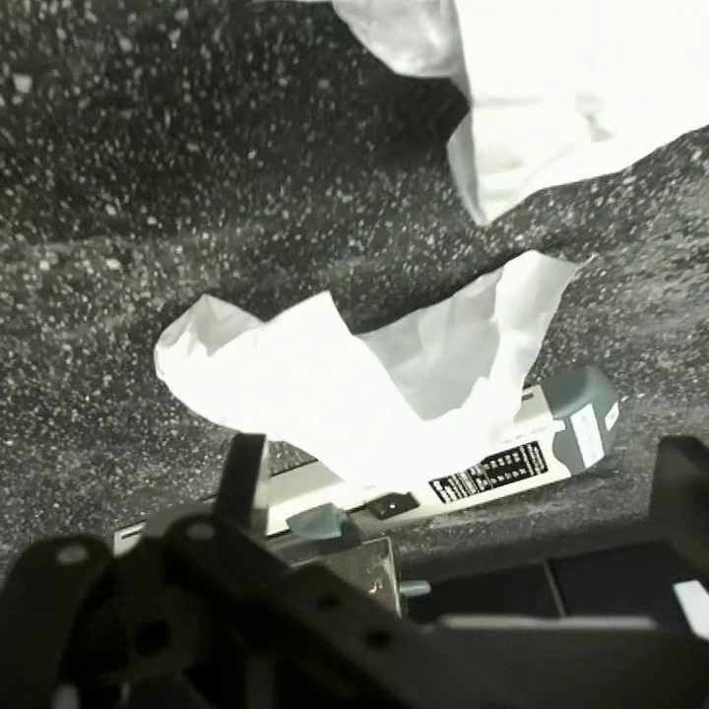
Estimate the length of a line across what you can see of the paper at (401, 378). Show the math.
Real span: about 13.4 cm
Endpoints: (190, 407), (532, 361)
Apparent span = sqrt((532 - 190)^2 + (407 - 361)^2) = 345 px
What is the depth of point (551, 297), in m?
0.29
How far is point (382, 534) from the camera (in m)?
0.46
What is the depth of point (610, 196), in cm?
28.2
